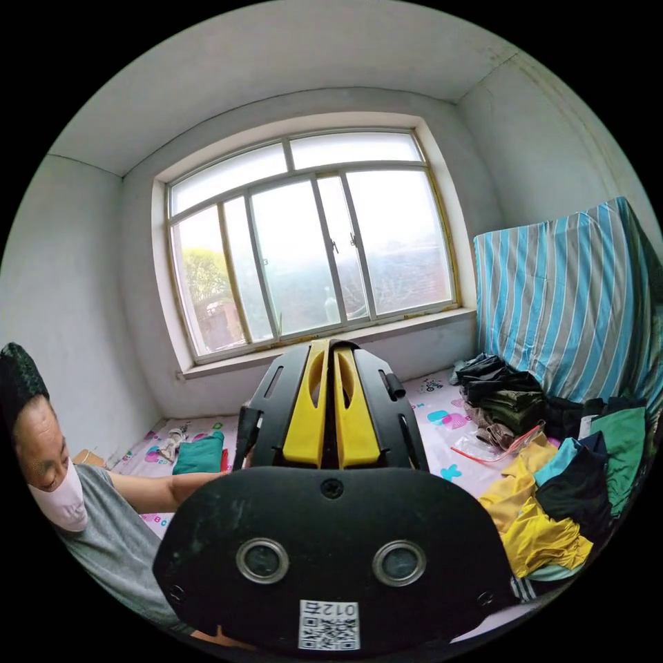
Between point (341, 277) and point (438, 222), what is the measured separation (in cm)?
107.6

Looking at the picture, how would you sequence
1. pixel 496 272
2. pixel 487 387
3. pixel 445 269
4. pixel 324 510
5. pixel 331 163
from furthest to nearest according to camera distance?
pixel 445 269 → pixel 331 163 → pixel 496 272 → pixel 487 387 → pixel 324 510

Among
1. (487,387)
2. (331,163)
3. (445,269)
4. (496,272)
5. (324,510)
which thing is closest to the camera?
(324,510)

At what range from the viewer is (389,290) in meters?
1.582

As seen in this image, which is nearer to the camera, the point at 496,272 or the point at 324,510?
the point at 324,510

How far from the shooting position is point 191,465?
0.790 metres

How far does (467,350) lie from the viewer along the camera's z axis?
1.491m

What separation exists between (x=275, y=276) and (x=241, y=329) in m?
0.549

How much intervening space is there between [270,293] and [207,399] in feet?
3.632

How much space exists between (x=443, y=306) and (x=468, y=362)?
0.568 m

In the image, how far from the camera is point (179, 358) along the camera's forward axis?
1.388m

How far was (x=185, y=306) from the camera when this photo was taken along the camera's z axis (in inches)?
58.50

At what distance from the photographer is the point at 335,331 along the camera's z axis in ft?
5.228

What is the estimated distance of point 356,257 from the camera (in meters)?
1.490

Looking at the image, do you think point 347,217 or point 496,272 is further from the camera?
point 347,217

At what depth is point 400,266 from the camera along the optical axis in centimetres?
153.4

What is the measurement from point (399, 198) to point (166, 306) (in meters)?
2.228

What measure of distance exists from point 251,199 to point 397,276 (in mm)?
1409

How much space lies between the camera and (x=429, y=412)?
1.097 m

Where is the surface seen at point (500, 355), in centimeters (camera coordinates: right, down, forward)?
(123.4, 12.9, 109.0)

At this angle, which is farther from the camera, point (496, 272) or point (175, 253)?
point (175, 253)

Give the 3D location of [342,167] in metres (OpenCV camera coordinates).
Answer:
(0.097, -1.414, 1.246)

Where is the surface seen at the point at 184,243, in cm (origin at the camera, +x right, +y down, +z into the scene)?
(-136.2, -86.9, 135.8)
